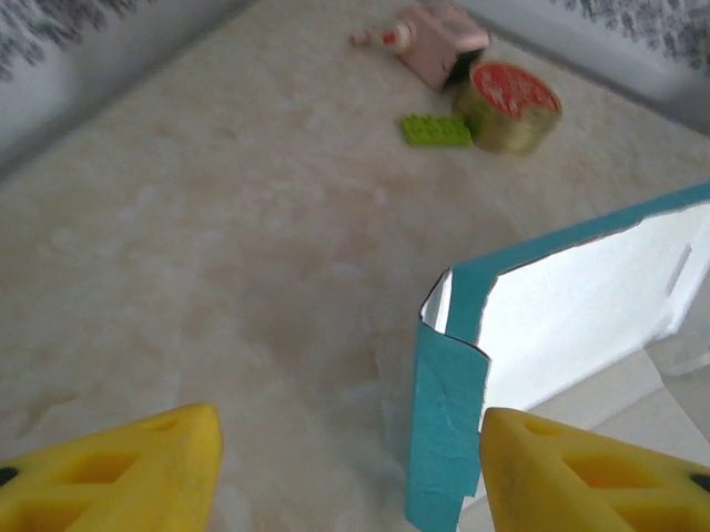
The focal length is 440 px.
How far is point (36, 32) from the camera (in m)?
0.277
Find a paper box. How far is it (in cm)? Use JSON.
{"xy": [550, 302], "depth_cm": 20.4}
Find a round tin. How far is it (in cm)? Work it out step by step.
Pixel: (508, 110)
Endpoints: (463, 88), (547, 132)
Apparent size = sqrt((547 - 463)^2 + (132 - 88)^2) = 95 px
True size: about 8.9 cm
Depth = focal length * true size / apparent size = 440 * 8.9 / 95 = 41.2 cm
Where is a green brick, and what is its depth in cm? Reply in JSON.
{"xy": [423, 130], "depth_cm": 38.9}
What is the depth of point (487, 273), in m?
0.158
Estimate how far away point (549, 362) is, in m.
0.251
